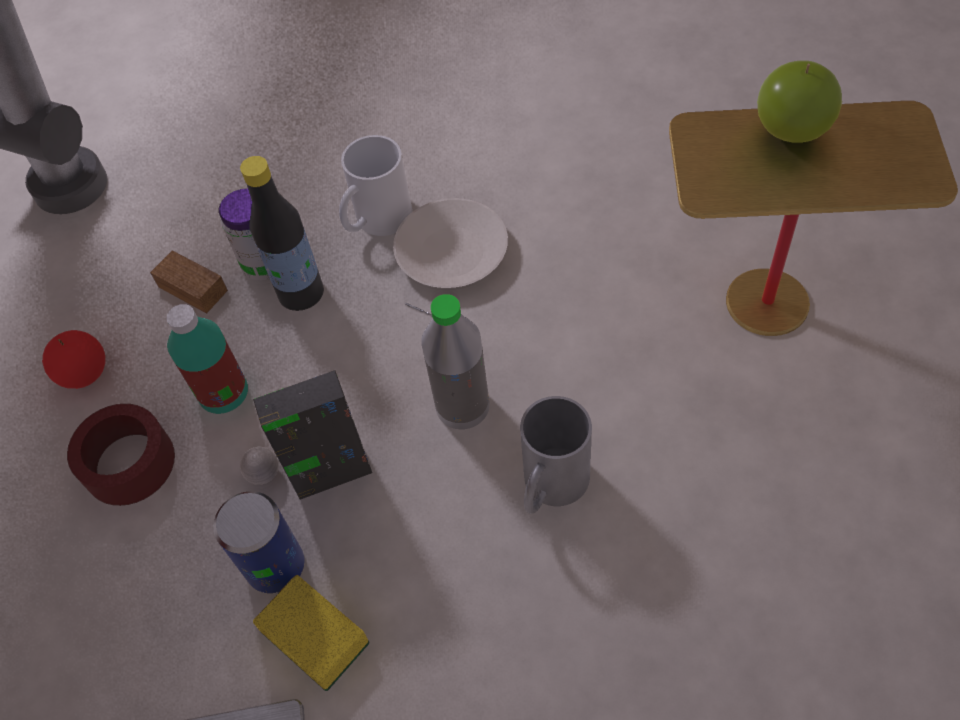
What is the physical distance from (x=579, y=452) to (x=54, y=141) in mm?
806

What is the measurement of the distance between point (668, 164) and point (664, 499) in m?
0.50

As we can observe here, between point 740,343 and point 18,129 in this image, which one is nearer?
point 740,343

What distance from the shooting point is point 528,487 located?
102.6cm

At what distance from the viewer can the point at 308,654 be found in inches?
39.71

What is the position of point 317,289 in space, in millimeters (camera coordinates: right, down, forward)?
(-205, -89, 1273)

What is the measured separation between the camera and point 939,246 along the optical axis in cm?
126.3

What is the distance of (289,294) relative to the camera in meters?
1.25

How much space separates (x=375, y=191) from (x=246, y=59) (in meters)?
0.44

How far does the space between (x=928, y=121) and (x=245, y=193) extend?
776 mm

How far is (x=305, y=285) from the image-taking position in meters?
1.25

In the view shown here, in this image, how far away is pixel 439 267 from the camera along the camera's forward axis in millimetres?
1298

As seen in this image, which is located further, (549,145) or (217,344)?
(549,145)

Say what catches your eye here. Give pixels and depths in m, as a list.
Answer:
- plate (450, 243): 1.318 m
- sponge (311, 632): 1.021 m

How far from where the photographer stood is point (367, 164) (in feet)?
4.35

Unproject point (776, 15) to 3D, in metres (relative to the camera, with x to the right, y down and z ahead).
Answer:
(0.444, -0.515, 1.514)

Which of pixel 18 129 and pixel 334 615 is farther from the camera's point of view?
pixel 18 129

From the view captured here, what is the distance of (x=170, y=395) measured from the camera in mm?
1228
